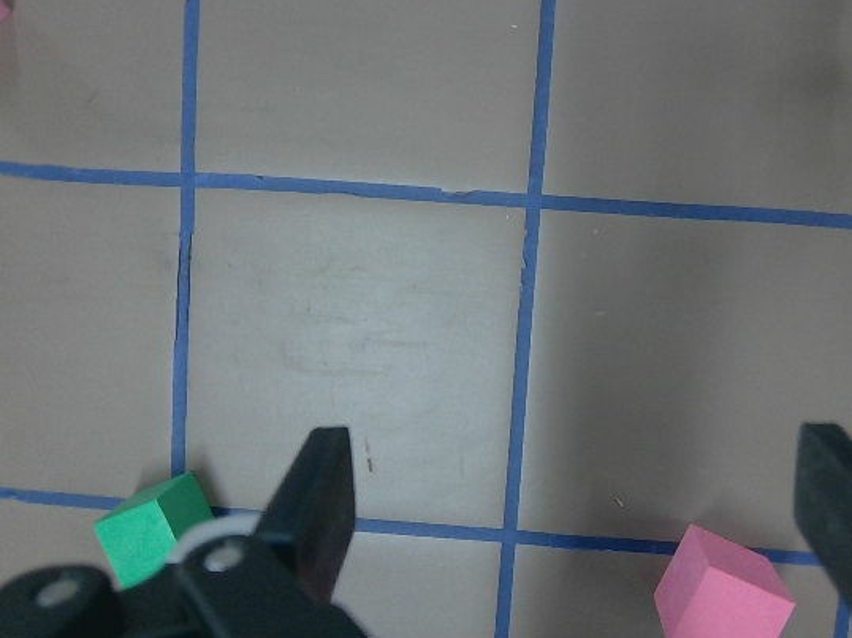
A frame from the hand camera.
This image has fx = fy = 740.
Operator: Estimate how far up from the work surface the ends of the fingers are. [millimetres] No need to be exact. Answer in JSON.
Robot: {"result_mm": 347}
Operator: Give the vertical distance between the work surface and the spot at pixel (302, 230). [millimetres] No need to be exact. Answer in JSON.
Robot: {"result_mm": 0}
